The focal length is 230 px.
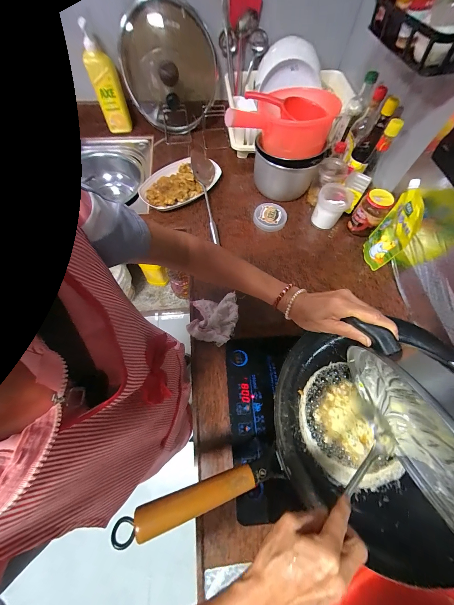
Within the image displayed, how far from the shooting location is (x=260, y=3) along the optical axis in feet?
2.223

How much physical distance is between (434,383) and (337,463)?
0.278 meters

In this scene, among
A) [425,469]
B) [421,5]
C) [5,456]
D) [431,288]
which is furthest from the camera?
[431,288]

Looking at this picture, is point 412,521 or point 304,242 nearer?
point 412,521

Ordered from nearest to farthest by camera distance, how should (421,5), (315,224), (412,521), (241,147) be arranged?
(412,521) → (421,5) → (315,224) → (241,147)

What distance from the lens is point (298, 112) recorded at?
0.693 m

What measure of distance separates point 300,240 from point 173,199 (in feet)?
1.384

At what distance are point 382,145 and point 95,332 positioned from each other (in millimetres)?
777

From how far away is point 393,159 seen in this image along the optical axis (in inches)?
25.09

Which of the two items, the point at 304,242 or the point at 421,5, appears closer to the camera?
the point at 421,5

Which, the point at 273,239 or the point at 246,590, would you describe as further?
the point at 273,239

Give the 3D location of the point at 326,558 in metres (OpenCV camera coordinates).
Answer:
(0.095, 0.244, 0.218)

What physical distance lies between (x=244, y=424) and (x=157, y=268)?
99.9 centimetres

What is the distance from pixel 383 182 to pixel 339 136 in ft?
0.768

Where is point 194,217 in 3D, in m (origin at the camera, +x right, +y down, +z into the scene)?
(-0.105, -0.271, 0.731)

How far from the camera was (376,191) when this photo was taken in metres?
0.636

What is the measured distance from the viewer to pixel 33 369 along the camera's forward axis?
0.528 feet

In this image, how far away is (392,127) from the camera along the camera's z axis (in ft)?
1.780

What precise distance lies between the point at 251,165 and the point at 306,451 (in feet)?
2.922

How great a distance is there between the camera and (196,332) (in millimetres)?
546

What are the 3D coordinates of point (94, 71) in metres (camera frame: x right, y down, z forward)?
(-0.408, -0.710, 0.701)

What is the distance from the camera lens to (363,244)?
70.5 centimetres

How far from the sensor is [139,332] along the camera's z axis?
30.1 centimetres
